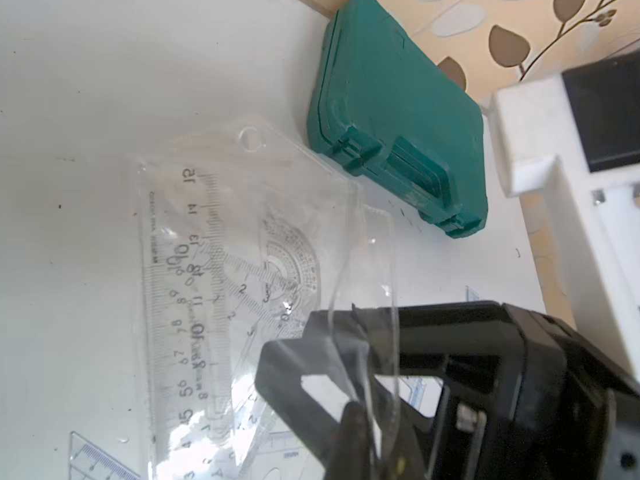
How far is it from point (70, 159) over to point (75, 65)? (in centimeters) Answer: 6.4 cm
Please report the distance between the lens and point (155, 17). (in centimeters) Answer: 31.5 cm
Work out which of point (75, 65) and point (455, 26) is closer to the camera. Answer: point (75, 65)
